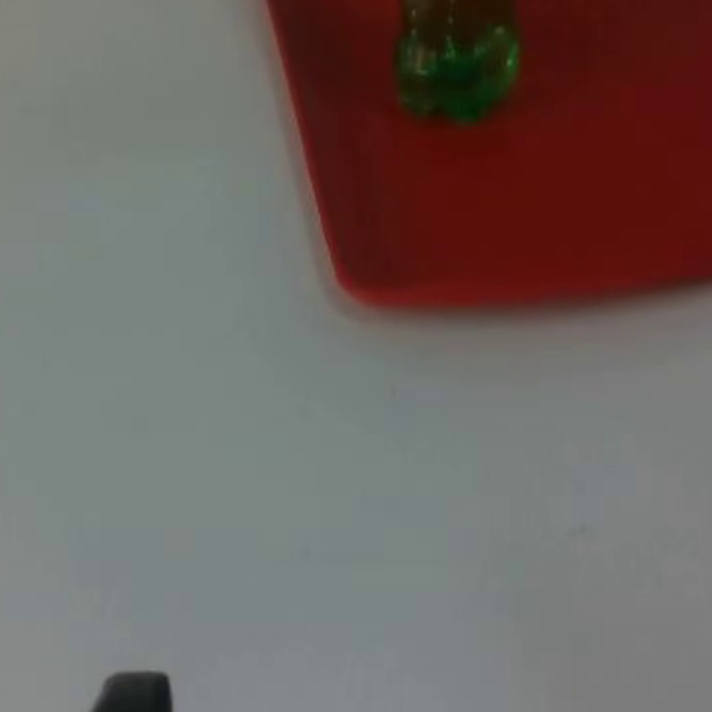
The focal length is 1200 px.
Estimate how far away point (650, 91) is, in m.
0.606
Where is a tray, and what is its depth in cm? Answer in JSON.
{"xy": [652, 156], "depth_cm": 57.6}
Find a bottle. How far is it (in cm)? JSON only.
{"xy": [459, 42], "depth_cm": 57.6}
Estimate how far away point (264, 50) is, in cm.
67.4
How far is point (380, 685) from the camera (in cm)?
43.1
